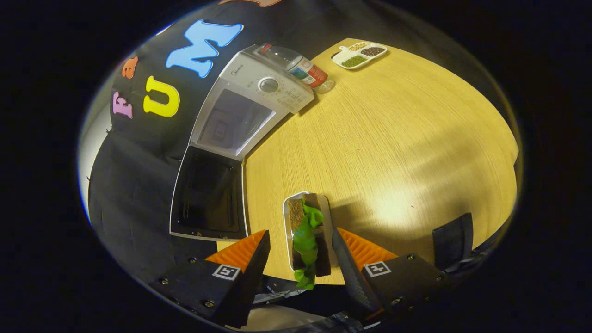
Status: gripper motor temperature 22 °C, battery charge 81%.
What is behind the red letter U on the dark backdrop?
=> The letter U is yellow, not red.
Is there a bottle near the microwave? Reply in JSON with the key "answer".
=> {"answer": "yes"}
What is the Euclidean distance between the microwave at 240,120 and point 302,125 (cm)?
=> 20.0
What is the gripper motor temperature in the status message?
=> 22 °C
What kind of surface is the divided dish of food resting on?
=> It is resting on a light wooden tabletop.
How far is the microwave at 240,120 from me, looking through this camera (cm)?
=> 41.2
